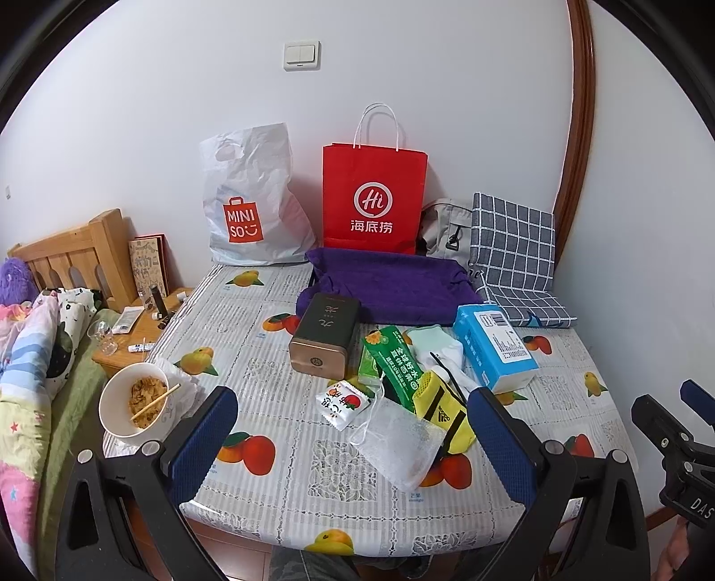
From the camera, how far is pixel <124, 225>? approximately 67.3 cm
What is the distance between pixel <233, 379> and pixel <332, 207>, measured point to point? approximately 42.4 cm
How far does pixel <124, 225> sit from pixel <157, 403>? approximately 78.2 cm
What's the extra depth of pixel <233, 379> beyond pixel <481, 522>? approximately 14.8 cm
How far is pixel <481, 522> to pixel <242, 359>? approximately 41.1 cm
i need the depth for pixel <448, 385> approximately 35.3 cm
